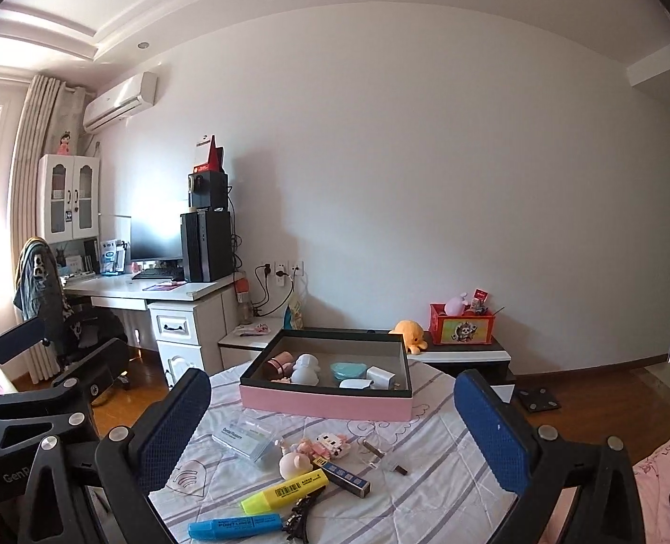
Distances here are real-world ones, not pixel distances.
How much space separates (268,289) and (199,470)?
4.675ft

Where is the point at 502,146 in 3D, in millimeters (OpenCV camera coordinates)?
(991, -759, 1405)

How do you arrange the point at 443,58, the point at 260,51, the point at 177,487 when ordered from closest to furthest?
the point at 177,487 < the point at 443,58 < the point at 260,51

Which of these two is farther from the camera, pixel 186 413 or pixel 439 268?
pixel 439 268

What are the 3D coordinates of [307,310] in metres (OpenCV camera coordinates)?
(-0.160, 0.223, 1.689)

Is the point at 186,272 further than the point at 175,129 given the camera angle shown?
No

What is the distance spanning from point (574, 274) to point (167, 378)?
2522mm

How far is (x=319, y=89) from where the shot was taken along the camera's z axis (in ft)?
4.945

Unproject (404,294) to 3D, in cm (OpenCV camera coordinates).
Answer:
(39.0, 12.2, 160.2)

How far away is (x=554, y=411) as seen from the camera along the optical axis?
3.987 ft

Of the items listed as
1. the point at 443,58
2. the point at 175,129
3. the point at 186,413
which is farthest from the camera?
the point at 175,129

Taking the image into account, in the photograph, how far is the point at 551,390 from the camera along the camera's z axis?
143.3 centimetres

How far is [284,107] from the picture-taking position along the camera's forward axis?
1550mm

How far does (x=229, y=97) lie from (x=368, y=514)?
6.852 feet

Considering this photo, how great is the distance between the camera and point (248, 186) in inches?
64.53

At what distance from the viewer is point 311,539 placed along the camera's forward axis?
0.199 meters

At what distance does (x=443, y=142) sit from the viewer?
4.790ft

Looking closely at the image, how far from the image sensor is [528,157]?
138.7 cm

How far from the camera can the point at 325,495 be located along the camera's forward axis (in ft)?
0.874

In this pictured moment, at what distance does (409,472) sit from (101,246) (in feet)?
8.557

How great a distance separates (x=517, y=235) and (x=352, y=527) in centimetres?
170.2

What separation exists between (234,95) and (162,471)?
204.1 cm

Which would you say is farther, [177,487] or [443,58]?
[443,58]
